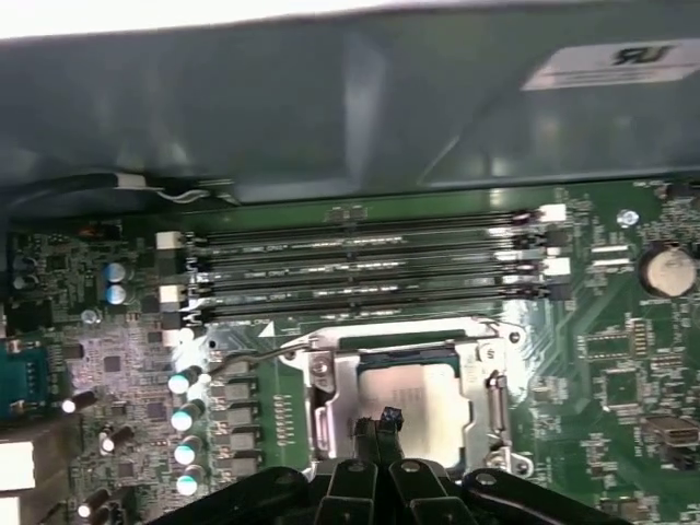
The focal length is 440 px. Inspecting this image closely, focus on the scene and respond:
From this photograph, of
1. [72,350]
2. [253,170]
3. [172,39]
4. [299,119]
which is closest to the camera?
[172,39]

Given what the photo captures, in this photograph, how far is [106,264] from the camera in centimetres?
18.2

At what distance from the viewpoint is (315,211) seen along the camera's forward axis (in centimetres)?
18.2

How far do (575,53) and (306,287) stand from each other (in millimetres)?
133

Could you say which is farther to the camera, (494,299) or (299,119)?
(494,299)

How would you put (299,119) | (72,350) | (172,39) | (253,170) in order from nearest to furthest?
(172,39)
(299,119)
(253,170)
(72,350)

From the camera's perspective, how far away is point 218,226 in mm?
182

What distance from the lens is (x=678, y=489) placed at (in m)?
0.186

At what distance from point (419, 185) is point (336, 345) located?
0.074 m

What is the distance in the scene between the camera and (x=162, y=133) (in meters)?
0.102

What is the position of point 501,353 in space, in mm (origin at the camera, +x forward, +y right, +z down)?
(180, 64, 36)

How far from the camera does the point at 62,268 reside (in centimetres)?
18.2

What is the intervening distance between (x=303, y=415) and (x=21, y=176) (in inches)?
5.14

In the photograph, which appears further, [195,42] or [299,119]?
[299,119]

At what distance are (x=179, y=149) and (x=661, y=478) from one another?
0.230 m

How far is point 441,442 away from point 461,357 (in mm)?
36

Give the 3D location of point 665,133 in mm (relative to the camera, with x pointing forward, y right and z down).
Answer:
(122, 90, -38)

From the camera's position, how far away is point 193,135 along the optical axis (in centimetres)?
10.4

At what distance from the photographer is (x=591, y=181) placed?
7.24 inches

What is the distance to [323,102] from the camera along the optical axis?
0.086 metres

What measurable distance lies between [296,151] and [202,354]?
0.341 feet

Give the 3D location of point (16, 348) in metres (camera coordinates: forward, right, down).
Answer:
(0.177, -0.137, 0.033)

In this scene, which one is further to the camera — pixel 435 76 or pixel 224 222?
pixel 224 222
